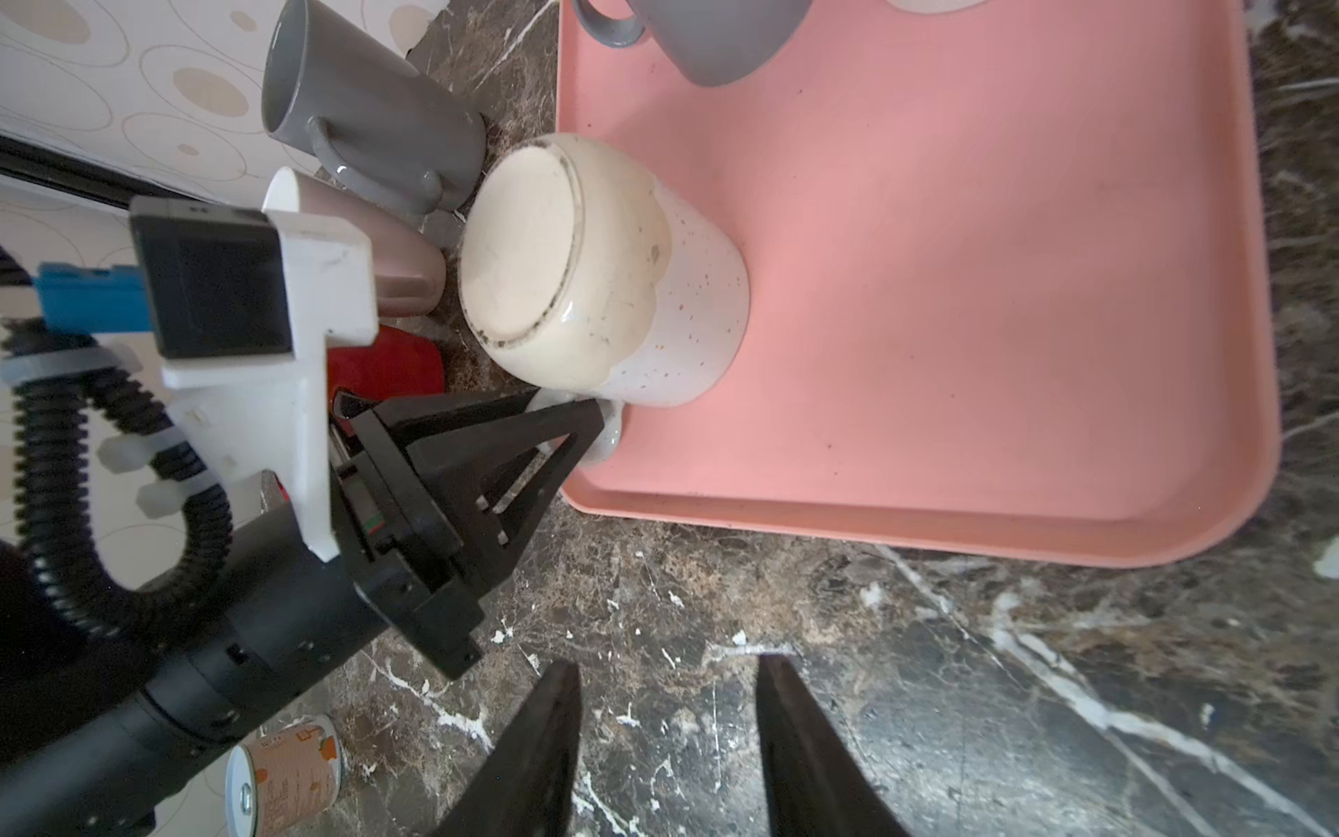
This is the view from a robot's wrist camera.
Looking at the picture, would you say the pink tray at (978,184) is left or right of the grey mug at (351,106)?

right

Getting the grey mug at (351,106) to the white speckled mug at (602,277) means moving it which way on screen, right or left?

right

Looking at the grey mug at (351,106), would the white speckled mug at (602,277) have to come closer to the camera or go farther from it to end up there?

farther

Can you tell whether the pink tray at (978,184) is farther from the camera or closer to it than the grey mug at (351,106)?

closer

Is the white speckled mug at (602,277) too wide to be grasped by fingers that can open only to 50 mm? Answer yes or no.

yes

